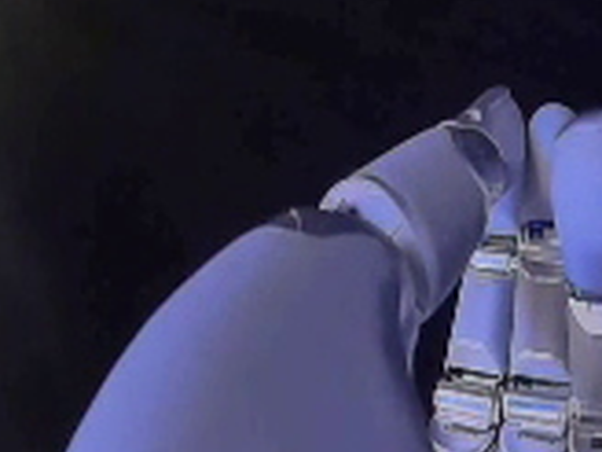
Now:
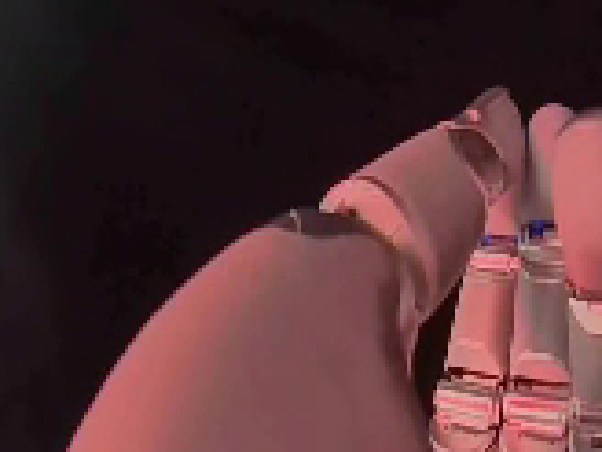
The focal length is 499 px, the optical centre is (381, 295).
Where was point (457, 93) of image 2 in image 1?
[459, 91]
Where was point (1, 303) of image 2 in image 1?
[4, 306]
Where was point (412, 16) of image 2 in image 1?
[416, 11]
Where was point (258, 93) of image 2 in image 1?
[261, 92]
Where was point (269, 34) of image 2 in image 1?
[272, 32]
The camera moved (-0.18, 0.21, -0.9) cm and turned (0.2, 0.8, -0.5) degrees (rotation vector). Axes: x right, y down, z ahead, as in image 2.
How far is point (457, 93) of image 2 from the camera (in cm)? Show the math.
In image 1: (459, 91)
Lens distortion: too large to triangulate
Depth ≈ 65.3 cm
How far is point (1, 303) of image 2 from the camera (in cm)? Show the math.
In image 1: (4, 306)
Lens distortion: too large to triangulate
Depth ≈ 67.7 cm
